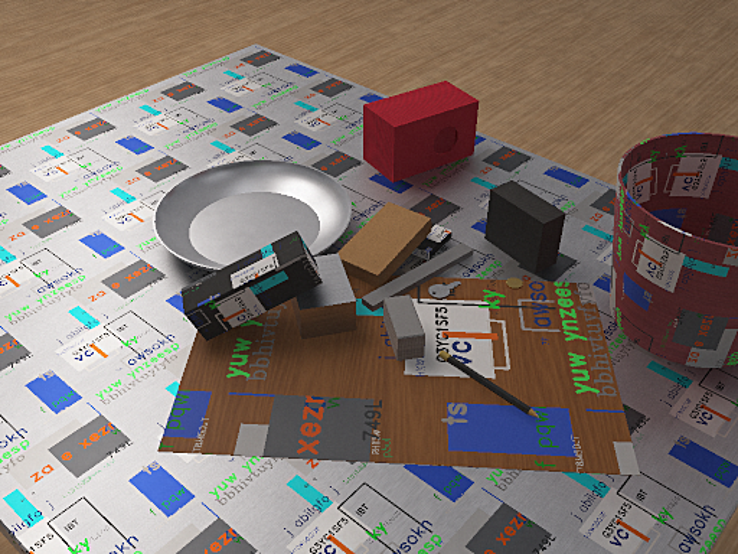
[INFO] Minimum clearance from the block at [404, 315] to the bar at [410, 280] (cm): 2 cm
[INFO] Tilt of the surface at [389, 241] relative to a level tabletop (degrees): 8°
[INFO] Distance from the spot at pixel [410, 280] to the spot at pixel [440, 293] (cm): 4 cm
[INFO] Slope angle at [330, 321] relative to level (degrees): 90°
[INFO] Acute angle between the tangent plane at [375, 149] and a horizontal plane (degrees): 90°
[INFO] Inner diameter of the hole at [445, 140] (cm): 4 cm
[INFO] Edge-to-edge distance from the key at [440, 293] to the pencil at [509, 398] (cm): 9 cm
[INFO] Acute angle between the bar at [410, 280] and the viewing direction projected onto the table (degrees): 49°
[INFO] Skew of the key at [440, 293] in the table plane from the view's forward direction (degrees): 58°
